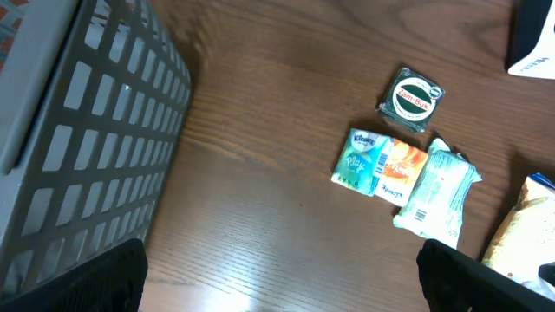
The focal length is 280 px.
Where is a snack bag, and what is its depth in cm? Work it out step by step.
Position in the image: (430, 216)
Opposite edges: (423, 237), (456, 154)
Size in the image = √((456 − 423)² + (237 − 154)²) = 89 px
Real size ≈ 11.3 cm
Distance = focal length × real size / size in the image = 280 × 11.3 / 89 = 35.6 cm
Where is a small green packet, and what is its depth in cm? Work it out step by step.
Position in the image: (414, 94)
Opposite edges: (399, 123), (424, 77)
Size in the image = √((424 − 399)² + (123 − 77)²) = 52 px
Real size ≈ 6.7 cm
Distance = focal length × real size / size in the image = 280 × 6.7 / 52 = 36.1 cm
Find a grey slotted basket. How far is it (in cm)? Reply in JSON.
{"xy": [107, 126], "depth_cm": 19.9}
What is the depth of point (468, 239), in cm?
37.4
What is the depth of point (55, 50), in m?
0.13
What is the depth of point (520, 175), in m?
0.38
